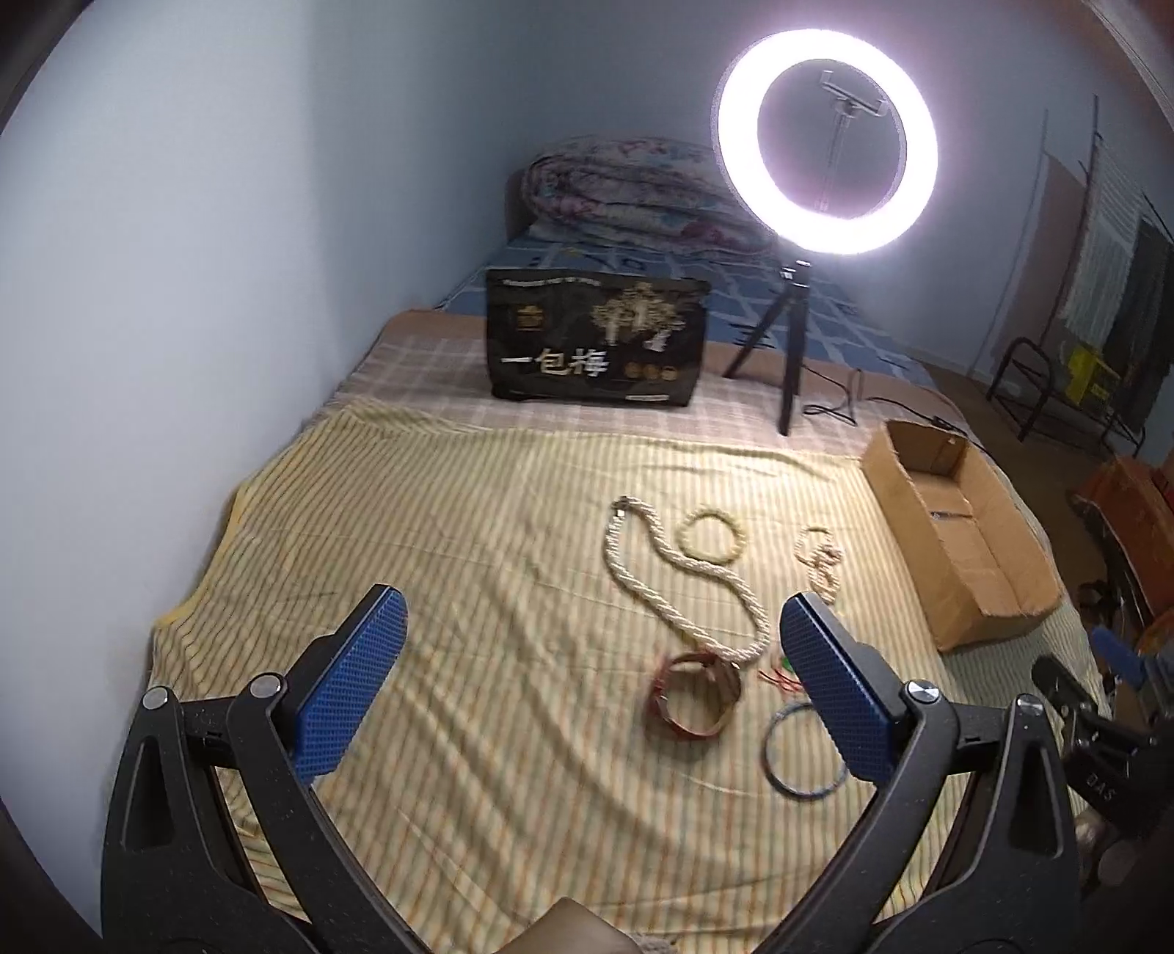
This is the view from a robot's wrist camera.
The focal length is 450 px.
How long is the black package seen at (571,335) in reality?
0.230m.
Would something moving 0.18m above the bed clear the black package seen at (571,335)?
yes
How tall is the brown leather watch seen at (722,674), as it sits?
It stands 0.022m high.
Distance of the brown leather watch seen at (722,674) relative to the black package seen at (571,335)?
Somewhere around 0.349m.
